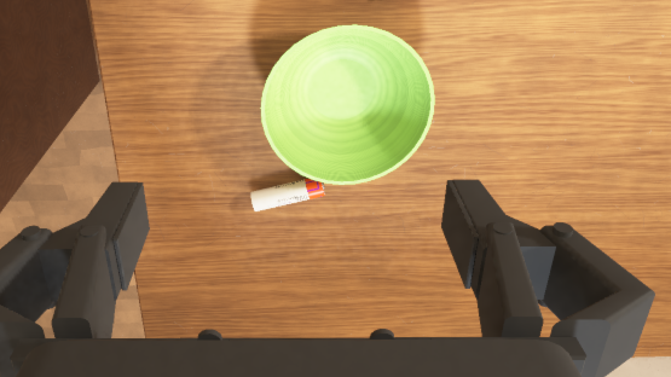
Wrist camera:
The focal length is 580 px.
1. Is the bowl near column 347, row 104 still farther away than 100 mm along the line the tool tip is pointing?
Yes.
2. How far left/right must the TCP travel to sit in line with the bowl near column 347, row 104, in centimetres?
Right by 4.7 cm.
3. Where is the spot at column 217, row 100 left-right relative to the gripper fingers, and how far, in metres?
Left by 0.064 m.
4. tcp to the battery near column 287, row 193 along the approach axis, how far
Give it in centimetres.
28.6 cm.
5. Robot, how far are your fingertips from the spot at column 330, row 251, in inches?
15.7 in.
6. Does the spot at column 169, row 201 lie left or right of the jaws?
Left.
